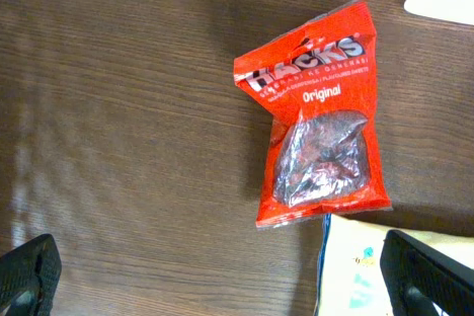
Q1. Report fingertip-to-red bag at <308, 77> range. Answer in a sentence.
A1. I estimate 16.0 cm.

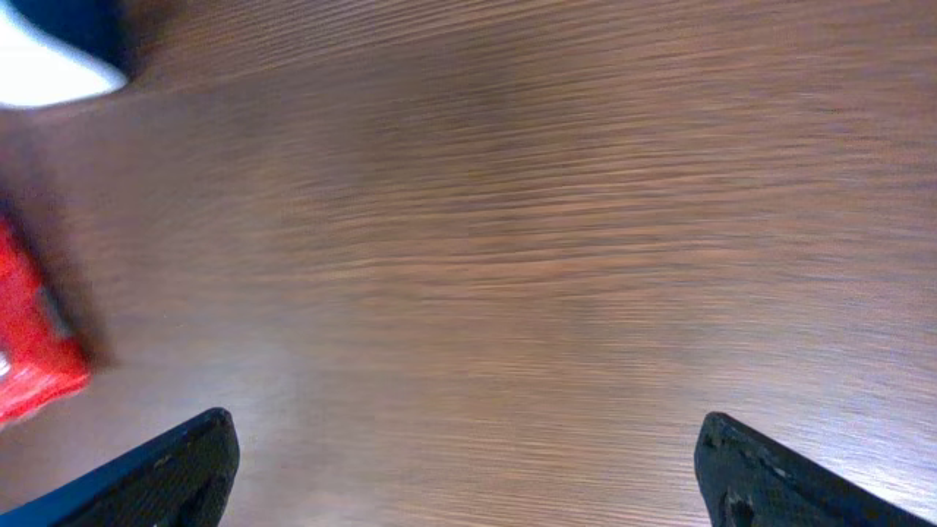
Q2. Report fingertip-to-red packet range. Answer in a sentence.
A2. I estimate 27.2 cm.

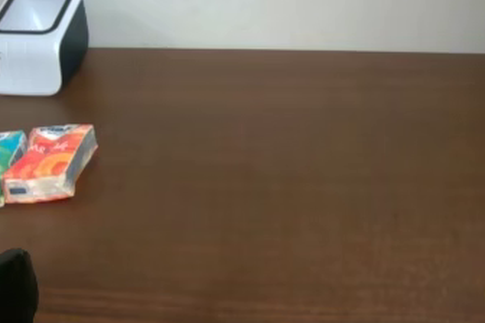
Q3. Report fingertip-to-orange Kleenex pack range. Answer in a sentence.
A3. I estimate 30.4 cm.

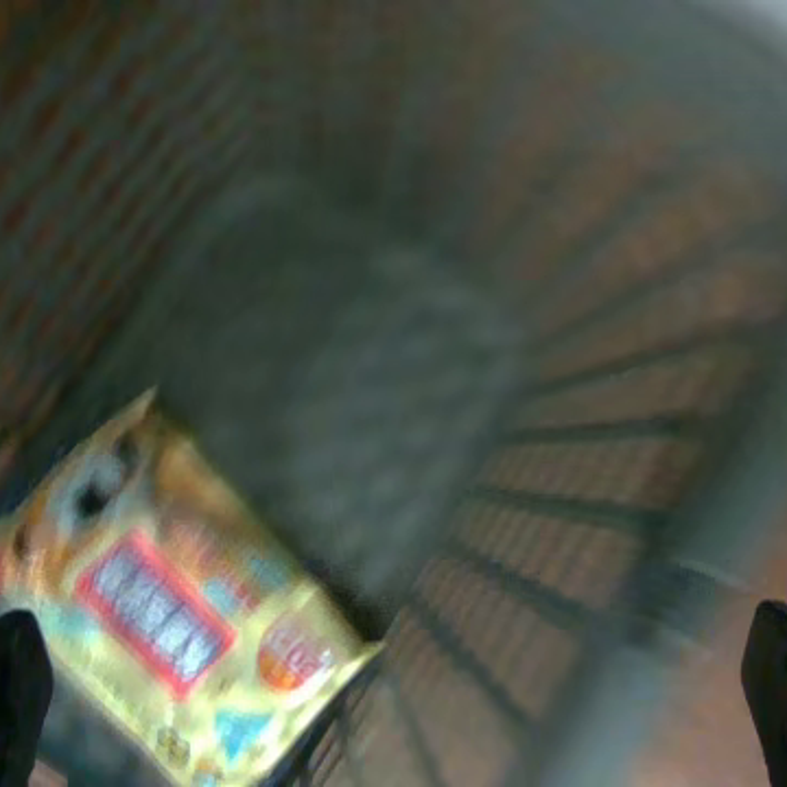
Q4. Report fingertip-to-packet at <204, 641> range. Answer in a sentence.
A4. I estimate 31.9 cm.

